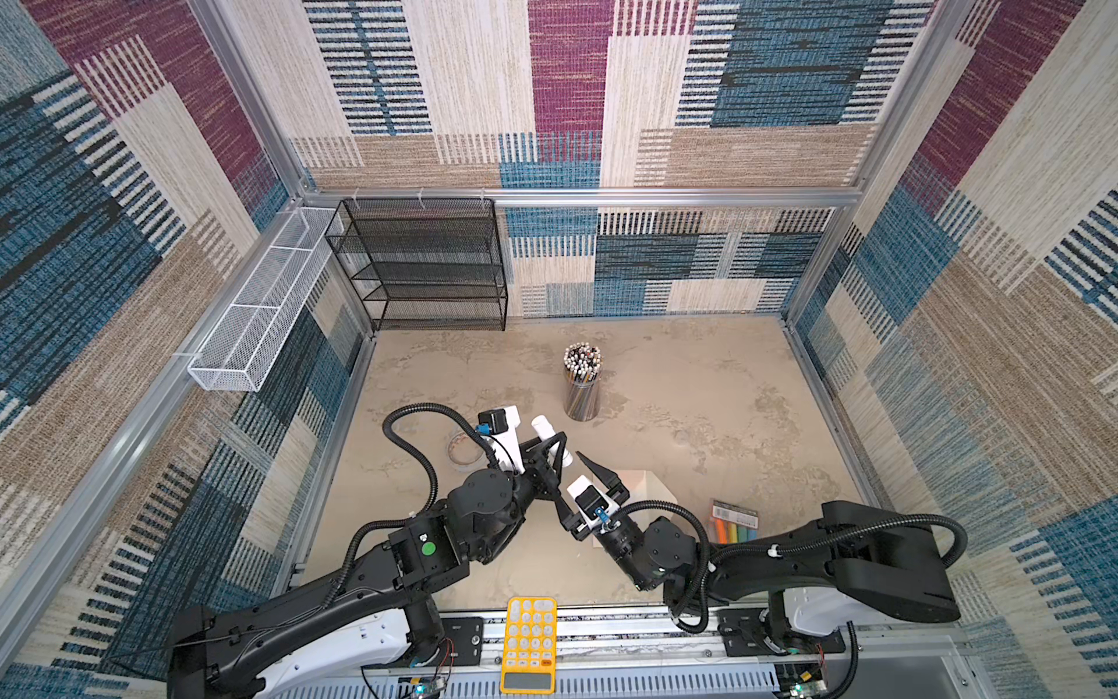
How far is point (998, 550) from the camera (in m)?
0.681
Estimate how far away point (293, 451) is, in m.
0.922
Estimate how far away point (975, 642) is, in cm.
73.8
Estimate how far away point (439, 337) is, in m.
1.199
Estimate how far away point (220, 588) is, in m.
0.730
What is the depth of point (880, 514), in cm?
47.5
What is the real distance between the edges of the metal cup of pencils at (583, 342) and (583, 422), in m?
0.202
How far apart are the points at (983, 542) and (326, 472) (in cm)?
125.0
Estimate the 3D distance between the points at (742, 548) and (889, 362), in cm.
60.5
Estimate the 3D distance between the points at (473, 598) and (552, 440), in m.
0.375
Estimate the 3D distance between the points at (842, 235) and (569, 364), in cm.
71.8
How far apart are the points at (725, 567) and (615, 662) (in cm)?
32.7
